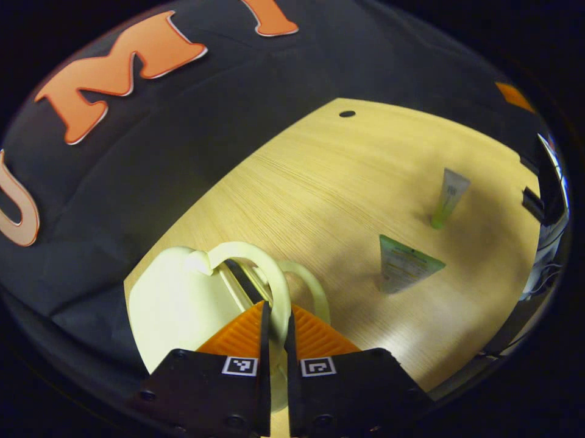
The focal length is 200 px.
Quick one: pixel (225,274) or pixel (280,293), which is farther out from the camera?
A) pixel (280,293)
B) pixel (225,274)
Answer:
B) pixel (225,274)
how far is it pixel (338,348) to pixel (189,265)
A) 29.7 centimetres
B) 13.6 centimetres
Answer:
B) 13.6 centimetres
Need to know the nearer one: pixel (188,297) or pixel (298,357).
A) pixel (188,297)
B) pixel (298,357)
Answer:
B) pixel (298,357)
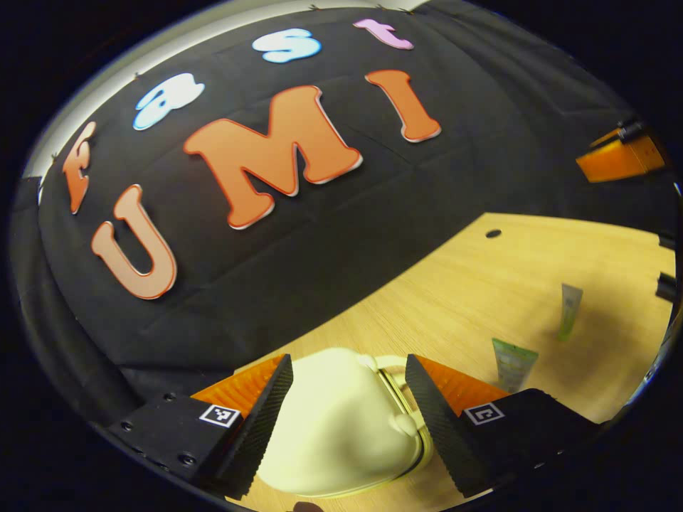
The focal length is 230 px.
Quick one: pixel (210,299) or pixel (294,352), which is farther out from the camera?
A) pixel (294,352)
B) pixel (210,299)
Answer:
A) pixel (294,352)
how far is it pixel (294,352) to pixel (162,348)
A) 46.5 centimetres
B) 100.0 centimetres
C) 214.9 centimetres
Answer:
A) 46.5 centimetres
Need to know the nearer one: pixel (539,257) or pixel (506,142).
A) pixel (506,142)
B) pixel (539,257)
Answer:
B) pixel (539,257)
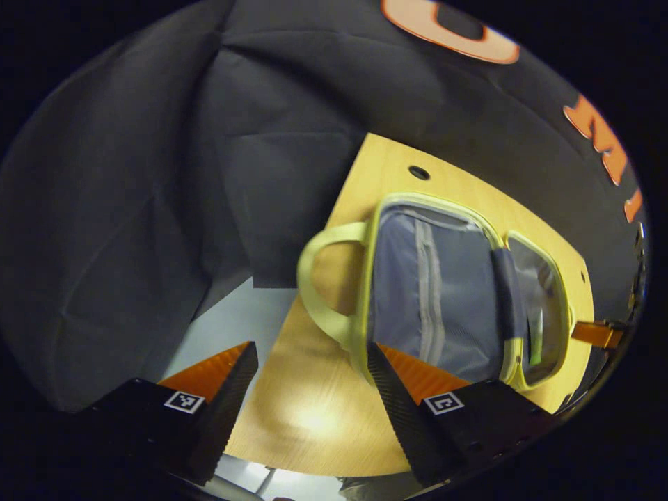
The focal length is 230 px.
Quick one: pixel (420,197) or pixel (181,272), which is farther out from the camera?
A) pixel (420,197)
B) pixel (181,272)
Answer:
B) pixel (181,272)
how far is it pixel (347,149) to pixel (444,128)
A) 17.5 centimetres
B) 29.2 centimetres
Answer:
B) 29.2 centimetres
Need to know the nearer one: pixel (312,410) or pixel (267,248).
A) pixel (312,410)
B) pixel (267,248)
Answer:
A) pixel (312,410)
